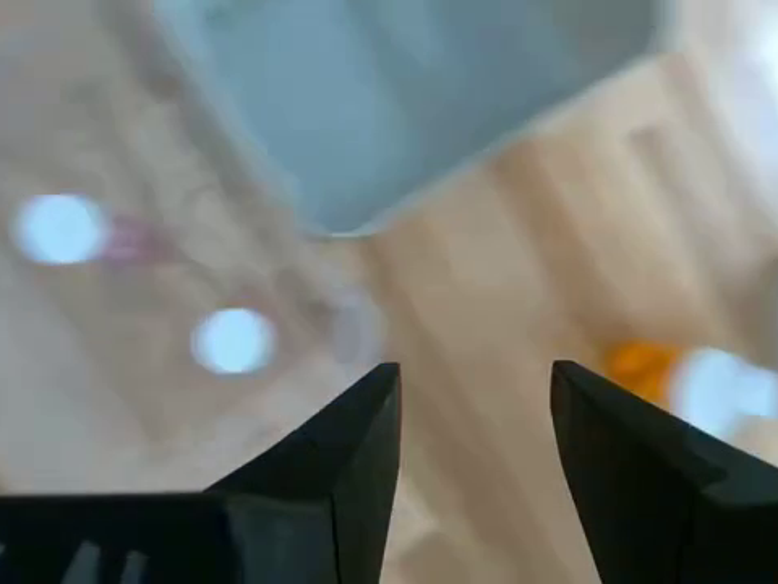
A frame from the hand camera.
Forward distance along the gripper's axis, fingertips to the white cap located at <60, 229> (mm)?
That'd be 93 mm.
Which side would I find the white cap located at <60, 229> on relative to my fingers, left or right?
Left!
